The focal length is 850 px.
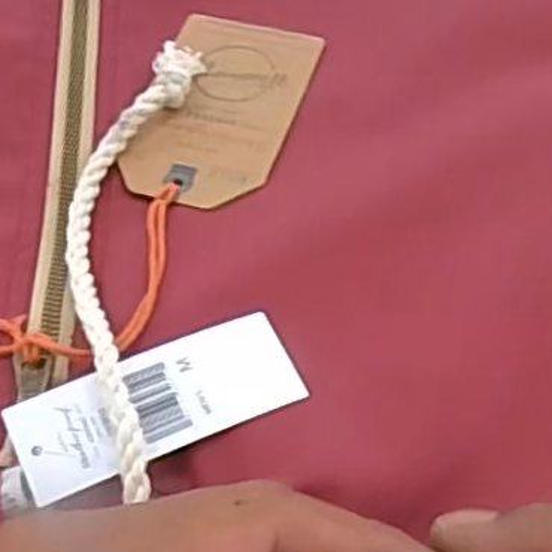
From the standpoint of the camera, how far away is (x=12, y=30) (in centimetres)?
35.3

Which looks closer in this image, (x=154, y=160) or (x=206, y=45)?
(x=154, y=160)

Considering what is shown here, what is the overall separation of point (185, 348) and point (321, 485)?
0.059m

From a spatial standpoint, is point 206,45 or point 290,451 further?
point 206,45

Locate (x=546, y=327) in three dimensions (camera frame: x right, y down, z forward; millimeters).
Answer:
(79, 15, 245)

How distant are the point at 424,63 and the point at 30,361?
7.17 inches

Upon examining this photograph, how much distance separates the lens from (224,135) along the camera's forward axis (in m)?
0.323

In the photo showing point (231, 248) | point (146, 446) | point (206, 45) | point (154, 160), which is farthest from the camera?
point (206, 45)

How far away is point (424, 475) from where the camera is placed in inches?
9.09

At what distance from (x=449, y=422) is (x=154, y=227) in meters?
0.120

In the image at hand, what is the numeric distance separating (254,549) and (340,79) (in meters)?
0.222

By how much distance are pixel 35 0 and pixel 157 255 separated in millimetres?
145

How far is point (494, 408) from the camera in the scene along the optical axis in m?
0.236

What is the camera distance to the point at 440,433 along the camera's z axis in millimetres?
236

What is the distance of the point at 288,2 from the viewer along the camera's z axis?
0.367 metres

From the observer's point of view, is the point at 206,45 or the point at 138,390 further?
the point at 206,45

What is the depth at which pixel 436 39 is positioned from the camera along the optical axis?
0.335 m

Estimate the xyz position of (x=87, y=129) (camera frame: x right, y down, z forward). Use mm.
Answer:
(-71, -54, 327)

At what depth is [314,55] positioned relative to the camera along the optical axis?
1.147ft

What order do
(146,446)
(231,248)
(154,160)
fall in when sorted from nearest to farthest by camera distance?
(146,446) → (231,248) → (154,160)

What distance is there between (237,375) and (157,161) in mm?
99

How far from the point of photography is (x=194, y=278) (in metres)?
0.276

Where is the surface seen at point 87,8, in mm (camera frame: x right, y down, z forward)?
(-77, -109, 363)
